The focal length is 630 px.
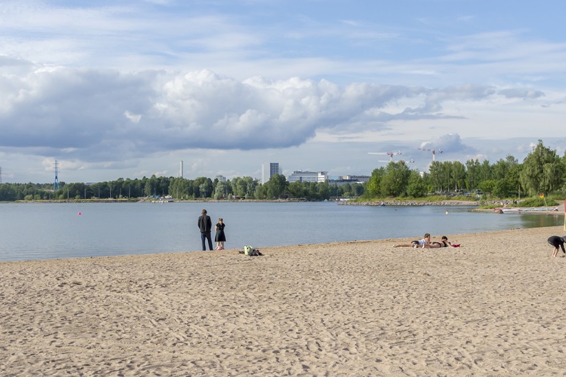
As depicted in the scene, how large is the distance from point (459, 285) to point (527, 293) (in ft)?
5.54

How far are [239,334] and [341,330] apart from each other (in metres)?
1.65

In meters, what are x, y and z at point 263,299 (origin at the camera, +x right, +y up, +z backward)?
(-0.40, -2.31, -13.17)

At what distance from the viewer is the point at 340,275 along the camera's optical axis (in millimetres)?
16702

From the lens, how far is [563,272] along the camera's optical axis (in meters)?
16.7

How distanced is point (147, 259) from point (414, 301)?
1249cm

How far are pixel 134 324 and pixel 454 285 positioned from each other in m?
7.51

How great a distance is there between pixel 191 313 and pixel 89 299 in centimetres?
263

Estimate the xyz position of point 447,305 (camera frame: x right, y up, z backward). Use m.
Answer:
(3.17, -2.26, -12.06)

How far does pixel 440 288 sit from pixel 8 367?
917 centimetres

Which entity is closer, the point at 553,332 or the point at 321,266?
the point at 553,332

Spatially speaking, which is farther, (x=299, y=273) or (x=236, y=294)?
(x=299, y=273)

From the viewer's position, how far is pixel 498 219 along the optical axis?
7335cm

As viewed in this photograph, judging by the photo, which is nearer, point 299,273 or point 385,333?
point 385,333

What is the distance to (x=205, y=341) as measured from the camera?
31.9ft

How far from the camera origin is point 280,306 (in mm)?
12431

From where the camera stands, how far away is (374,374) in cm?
790

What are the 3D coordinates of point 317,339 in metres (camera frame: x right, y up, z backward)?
(0.54, -2.33, -9.73)

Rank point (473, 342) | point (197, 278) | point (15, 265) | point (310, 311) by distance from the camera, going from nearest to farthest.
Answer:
point (473, 342), point (310, 311), point (197, 278), point (15, 265)

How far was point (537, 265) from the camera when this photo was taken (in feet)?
60.3

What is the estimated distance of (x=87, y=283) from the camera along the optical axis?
50.1 feet

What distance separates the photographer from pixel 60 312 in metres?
11.7

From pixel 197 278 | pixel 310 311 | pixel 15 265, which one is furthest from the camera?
pixel 15 265
